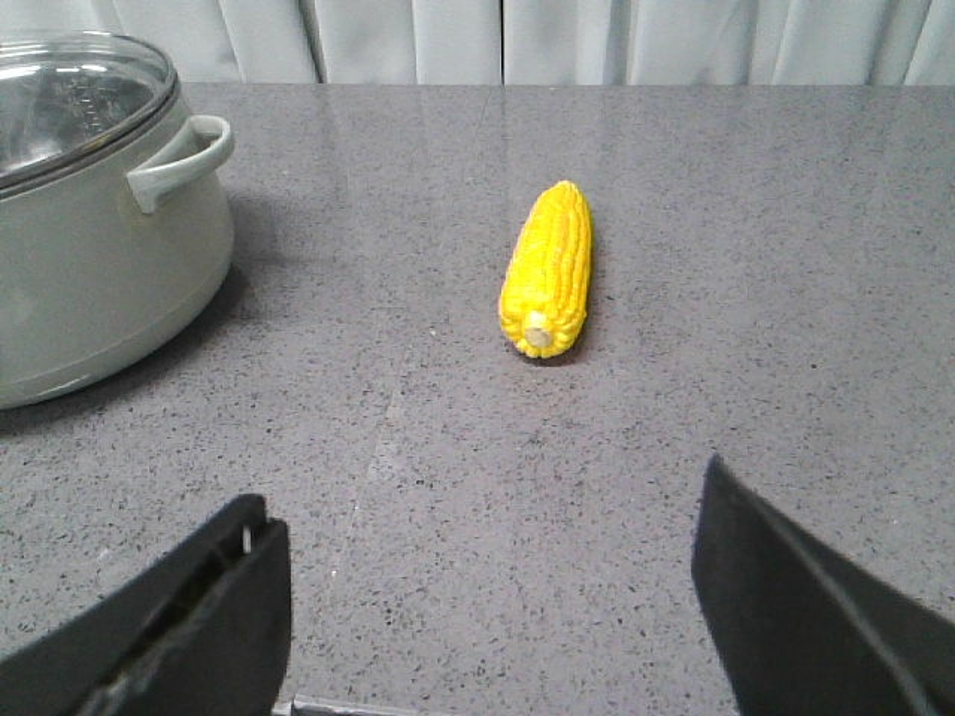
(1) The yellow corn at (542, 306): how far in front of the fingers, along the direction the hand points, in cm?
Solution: Approx. 29.3 centimetres.
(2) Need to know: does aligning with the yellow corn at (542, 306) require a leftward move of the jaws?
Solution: No.
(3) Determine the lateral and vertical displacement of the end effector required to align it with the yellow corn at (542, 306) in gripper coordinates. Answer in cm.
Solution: 3.3 centimetres right, then 5.5 centimetres down.
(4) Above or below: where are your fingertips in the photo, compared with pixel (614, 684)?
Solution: Above.
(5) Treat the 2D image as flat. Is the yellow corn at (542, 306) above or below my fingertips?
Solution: Above.
